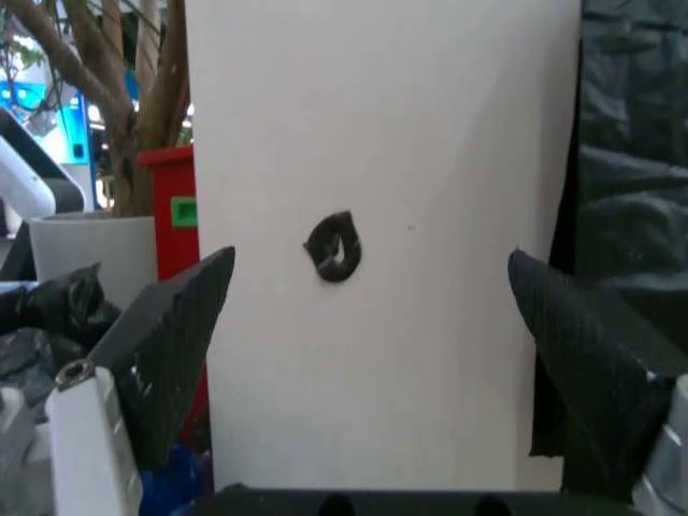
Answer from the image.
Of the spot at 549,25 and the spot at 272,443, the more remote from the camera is the spot at 272,443.
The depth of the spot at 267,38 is 41.4 cm.
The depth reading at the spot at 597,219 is 30.5 cm.
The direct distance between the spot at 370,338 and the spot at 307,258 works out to 10.9 cm.
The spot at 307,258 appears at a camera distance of 44.1 cm.
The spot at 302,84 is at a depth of 41.6 cm.
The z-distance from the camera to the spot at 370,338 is 44.0 cm.
